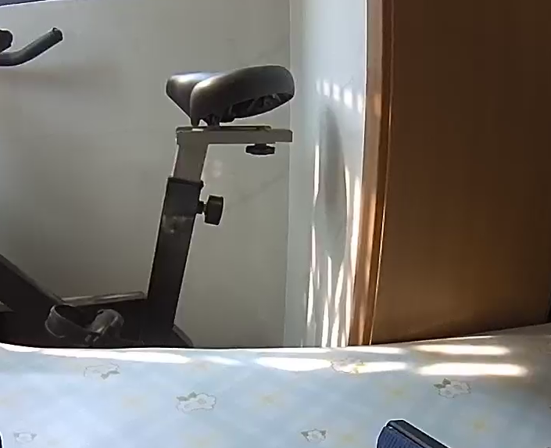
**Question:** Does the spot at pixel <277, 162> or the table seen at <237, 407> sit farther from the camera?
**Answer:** the spot at pixel <277, 162>

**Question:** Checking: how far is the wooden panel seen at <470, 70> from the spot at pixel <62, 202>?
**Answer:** 95.3 centimeters

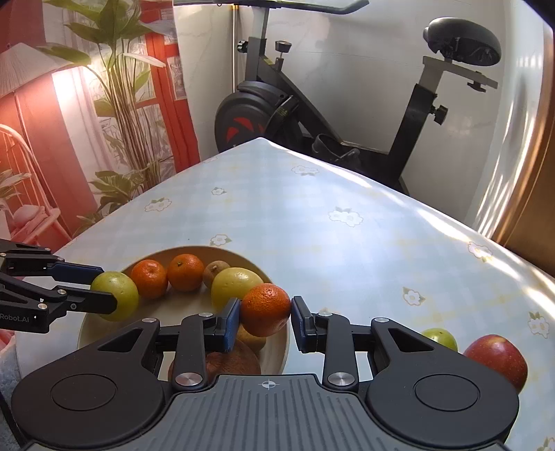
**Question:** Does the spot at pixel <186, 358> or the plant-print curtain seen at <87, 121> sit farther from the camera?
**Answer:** the plant-print curtain seen at <87, 121>

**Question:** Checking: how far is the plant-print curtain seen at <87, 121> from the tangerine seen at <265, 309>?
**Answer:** 69.3 centimeters

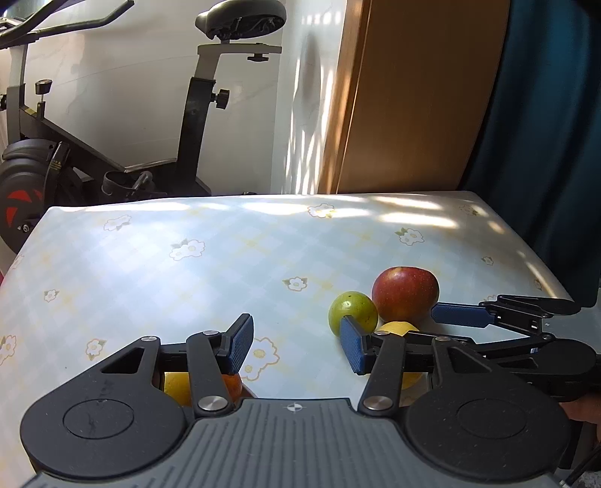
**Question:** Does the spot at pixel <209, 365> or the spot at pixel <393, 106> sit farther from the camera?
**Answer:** the spot at pixel <393, 106>

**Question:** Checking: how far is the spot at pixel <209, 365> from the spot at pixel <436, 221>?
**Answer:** 45.1 centimeters

